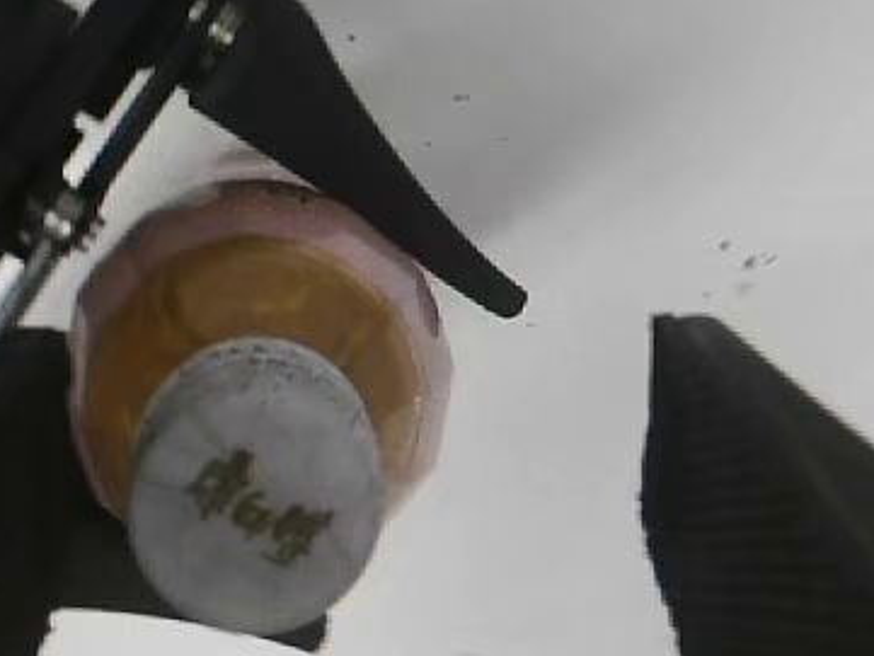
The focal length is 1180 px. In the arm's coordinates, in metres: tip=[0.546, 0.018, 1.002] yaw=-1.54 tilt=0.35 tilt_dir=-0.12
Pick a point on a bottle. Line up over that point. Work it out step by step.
Bottle: at (262, 361)
Where the gripper would land: (351, 352)
Error right in the image: about -0.011 m
Error up in the image: about 0.001 m
Image right, in the arm's axes = (cos(yaw), sin(yaw)) = (cos(-1.54), sin(-1.54)) = (0.031, -1.000)
Image up, in the arm's axes = (-sin(yaw), cos(yaw)) = (1.000, 0.031)
Move = error right * image right + error up * image up = -0.011 * (0.031, -1.000) + 0.001 * (1.000, 0.031) = (0.001, 0.011) m
Goal = tip + move = (0.546, 0.018) + (0.001, 0.011) = (0.547, 0.029) m
Distance to move = sqrt(0.001^2 + 0.011^2) = 0.011 m
Lined up before the move (within 0.02 m)? 0.011 < 0.02, so yes
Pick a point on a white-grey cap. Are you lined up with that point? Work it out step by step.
White-grey cap: at (257, 482)
Where the gripper would land: (351, 352)
Error right in the image: about -0.011 m
Error up in the image: about -0.011 m
Image right, in the arm's axes = (cos(yaw), sin(yaw)) = (cos(-1.54), sin(-1.54)) = (0.031, -1.000)
Image up, in the arm's axes = (-sin(yaw), cos(yaw)) = (1.000, 0.031)
Move = error right * image right + error up * image up = -0.011 * (0.031, -1.000) + (-0.011) * (1.000, 0.031) = (-0.011, 0.011) m
Goal = tip + move = (0.546, 0.018) + (-0.011, 0.011) = (0.535, 0.029) m
Distance to move = sqrt((-0.011)^2 + 0.011^2) = 0.016 m
Lined up (within 0.02 m)? 0.016 < 0.02, so yes
